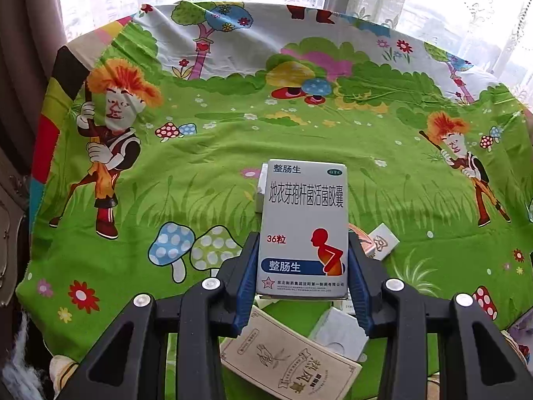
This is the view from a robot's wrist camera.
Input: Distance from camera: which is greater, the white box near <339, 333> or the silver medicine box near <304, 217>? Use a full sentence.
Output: Of the two, the white box near <339, 333> and the silver medicine box near <304, 217>, the farther is the white box.
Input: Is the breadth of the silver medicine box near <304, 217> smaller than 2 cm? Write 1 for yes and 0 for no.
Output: 0
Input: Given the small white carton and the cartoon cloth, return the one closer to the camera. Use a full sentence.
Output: In the comparison between the small white carton and the cartoon cloth, the closer to the camera is the small white carton.
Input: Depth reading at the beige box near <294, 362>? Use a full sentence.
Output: Seen from the camera, the beige box near <294, 362> lies at a depth of 13.0 cm.
